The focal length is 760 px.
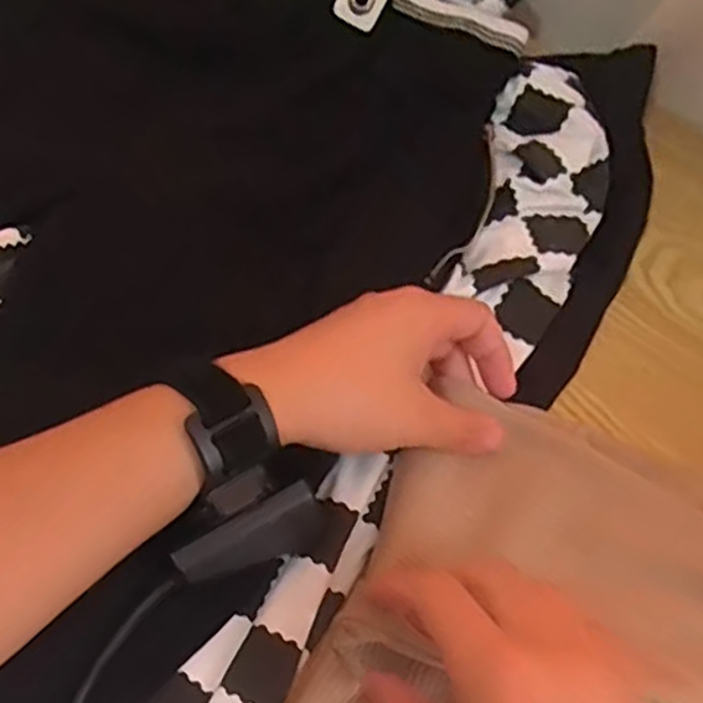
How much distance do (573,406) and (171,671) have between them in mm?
256

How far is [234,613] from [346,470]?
0.291ft

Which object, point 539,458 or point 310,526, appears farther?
point 539,458

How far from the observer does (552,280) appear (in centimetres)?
46.8

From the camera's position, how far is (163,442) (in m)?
0.289

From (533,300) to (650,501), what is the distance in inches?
4.83

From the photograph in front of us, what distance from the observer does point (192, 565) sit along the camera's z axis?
0.309 meters

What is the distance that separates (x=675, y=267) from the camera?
52.4 centimetres

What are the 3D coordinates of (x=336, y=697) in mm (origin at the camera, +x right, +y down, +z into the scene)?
(-6, 152, 318)

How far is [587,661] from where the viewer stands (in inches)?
10.56

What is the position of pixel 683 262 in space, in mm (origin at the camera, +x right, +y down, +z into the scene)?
(186, -44, 527)

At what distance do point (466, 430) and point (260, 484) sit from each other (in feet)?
0.335

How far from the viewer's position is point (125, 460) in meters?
0.285

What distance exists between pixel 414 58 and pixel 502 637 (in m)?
0.377

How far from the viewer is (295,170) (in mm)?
480

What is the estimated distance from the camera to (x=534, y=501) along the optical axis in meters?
0.387

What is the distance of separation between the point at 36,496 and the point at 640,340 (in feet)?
1.149

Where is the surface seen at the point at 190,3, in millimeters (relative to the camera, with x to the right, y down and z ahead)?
(-113, -223, 538)

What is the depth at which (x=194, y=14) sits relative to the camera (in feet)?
1.750
